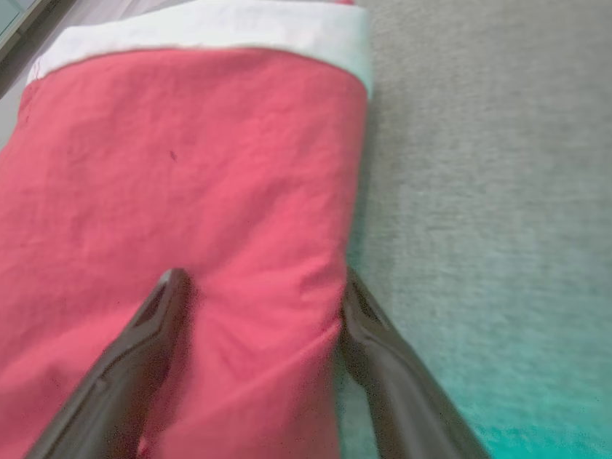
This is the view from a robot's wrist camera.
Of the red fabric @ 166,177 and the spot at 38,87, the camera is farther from the spot at 38,87.
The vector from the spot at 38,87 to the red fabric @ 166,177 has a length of 80 mm.
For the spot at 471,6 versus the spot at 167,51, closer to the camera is the spot at 167,51.
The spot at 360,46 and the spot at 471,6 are 53 mm apart.
